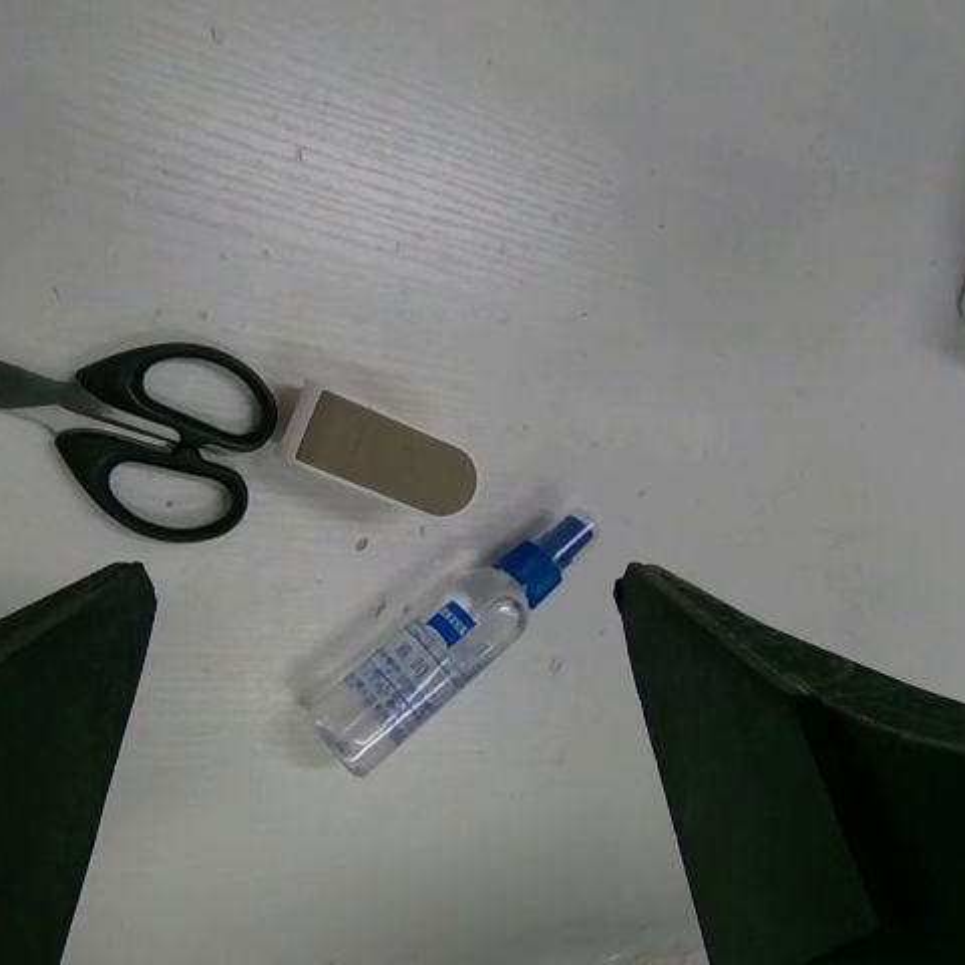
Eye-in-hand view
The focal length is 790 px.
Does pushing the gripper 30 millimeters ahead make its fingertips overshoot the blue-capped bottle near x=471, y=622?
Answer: no
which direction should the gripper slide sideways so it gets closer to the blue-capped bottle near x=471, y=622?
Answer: right
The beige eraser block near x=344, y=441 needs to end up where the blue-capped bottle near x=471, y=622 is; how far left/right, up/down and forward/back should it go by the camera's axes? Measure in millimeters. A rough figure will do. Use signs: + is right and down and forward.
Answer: 42, 63, 37
